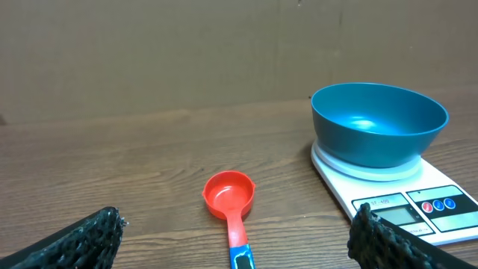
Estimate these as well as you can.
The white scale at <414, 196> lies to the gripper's right.
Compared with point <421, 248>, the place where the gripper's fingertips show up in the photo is higher.
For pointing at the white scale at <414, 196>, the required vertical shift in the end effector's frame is down.
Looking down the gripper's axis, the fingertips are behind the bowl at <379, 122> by 299 millimetres.
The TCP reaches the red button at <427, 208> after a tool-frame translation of 221 millimetres right, 129 millimetres down and 145 millimetres forward.
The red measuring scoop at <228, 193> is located 238 millimetres from the end effector's fingertips.
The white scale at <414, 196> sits 294 millimetres from the camera.
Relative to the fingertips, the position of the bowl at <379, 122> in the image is higher.
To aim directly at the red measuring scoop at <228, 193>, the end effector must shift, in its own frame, down.
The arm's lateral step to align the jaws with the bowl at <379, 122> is 232 millimetres right.
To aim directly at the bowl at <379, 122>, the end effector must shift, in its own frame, down.
